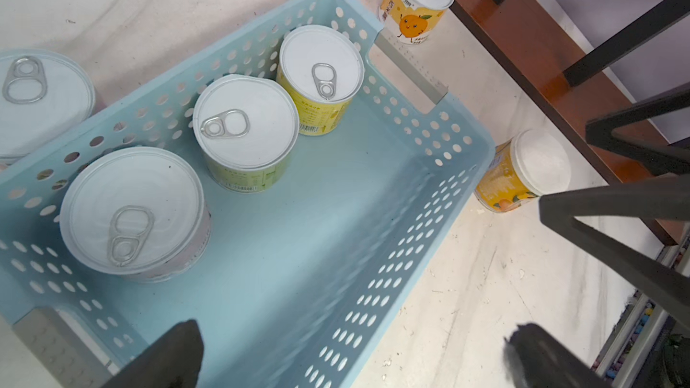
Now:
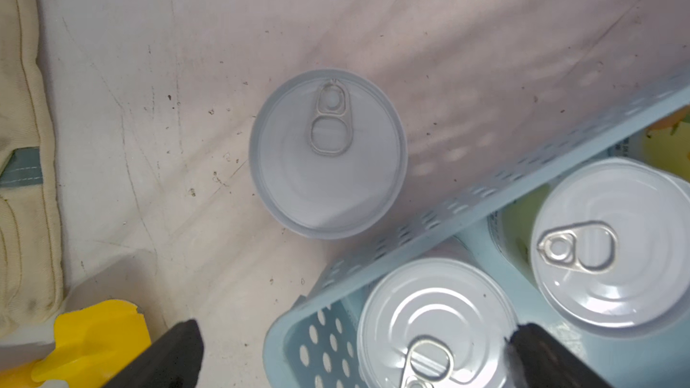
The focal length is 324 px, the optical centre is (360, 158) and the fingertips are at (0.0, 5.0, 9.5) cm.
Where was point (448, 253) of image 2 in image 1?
[138, 145]
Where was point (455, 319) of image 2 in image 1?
[150, 186]
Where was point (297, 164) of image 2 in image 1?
out of view
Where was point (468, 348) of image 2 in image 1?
[164, 204]
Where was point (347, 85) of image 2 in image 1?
[40, 58]
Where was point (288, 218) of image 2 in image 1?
out of view
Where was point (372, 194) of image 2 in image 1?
[62, 122]
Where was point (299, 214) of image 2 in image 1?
out of view
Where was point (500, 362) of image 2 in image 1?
[191, 207]
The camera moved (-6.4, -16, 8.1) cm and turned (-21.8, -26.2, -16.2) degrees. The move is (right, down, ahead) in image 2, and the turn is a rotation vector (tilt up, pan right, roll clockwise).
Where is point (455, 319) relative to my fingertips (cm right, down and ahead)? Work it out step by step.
Match in image 1: (150, 186)
Lens distortion: small
Corrected for the turn = (150, 186) rotated by (21.8, 26.2, 16.2) degrees = (332, 30)
Disparity in y = 30 - 319 = -289 px
Pixels from centre = 30 - 158 = -128 px
Depth = (focal length × move down - pixels from centre × move ahead) / disparity = (324 × (-16) - (-128) × 8.1) / (-289) = (-5184 - (-1036.8)) / (-289) = -4147.2 / (-289) = 14.4 cm
Right of the camera ≈ 4.2 cm
Down from the camera ≈ 6.7 cm
From the fingertips = (right, down, depth) - fingertips = (4.2, 6.7, 14.4) - (0.0, 5.0, 9.5) = (4.2, 1.7, 4.9) cm
Between the fingers? no
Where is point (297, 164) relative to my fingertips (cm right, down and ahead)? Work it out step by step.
Match in image 1: out of view, so can't triangulate
Depth by eye ≈ 15.4 cm
Right of the camera = (x - centre x) × depth / focal length = (297 - 360) × 15.4 / 324 = -3.0 cm
Down from the camera = (y - centre y) × depth / focal length = (164 - 158) × 15.4 / 324 = 0.3 cm
From the fingertips = (right, down, depth) - fingertips = (-3.0, 0.3, 15.4) - (0.0, 5.0, 9.5) = (-3.0, -4.7, 5.9) cm
Between the fingers? no
